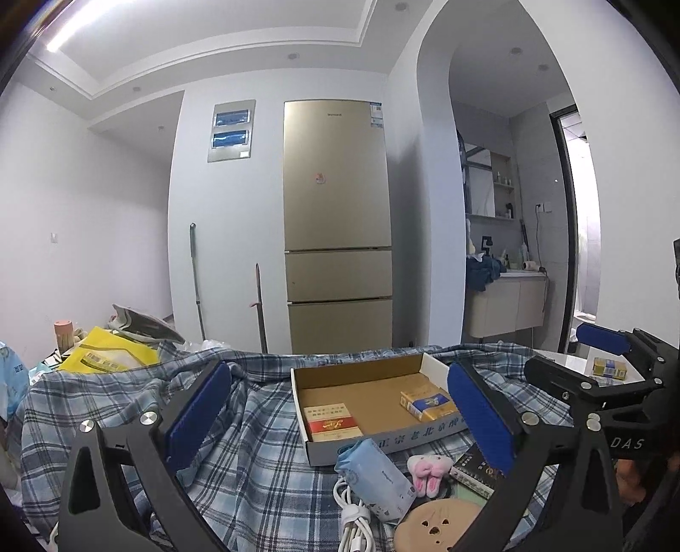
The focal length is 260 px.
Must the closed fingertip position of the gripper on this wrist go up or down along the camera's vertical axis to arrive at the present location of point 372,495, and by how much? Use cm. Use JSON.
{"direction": "down", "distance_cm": 12.5}

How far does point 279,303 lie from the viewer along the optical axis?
1.730m

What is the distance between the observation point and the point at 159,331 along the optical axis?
0.504m

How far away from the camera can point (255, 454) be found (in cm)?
24.3

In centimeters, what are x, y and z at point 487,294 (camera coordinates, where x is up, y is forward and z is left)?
(-4.8, 141.7, -90.1)

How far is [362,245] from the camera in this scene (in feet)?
4.105

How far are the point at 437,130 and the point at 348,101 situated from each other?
0.561 metres

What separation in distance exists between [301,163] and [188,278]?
113.9 centimetres

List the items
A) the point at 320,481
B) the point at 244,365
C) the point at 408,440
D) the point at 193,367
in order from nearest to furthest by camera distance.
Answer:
1. the point at 320,481
2. the point at 408,440
3. the point at 193,367
4. the point at 244,365

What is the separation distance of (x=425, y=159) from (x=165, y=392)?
1.545m

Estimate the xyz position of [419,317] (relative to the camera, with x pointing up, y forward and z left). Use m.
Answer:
(-0.192, 1.550, -0.492)

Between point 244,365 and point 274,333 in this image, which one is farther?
point 274,333

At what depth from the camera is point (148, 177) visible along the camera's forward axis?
2518 mm

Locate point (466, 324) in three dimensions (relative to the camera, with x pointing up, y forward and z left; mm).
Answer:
(-247, 1549, -828)

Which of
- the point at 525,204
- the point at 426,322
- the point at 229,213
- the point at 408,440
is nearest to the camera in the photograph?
the point at 408,440

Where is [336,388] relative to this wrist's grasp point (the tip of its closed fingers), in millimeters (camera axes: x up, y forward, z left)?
(-132, 274, 5)

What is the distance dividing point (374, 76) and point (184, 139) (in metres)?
1.575

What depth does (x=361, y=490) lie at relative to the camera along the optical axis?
0.506 feet

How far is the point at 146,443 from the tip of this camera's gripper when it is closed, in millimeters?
99

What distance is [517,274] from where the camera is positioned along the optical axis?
1.434 m

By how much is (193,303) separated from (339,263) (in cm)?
114.5

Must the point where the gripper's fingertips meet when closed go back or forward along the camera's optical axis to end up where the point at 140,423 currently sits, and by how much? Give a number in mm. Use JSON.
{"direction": "back", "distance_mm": 75}

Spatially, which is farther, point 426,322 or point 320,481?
point 426,322

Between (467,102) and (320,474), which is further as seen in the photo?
(467,102)

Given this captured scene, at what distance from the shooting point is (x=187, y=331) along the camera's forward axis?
5.493ft

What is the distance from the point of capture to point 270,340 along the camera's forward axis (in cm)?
174.7
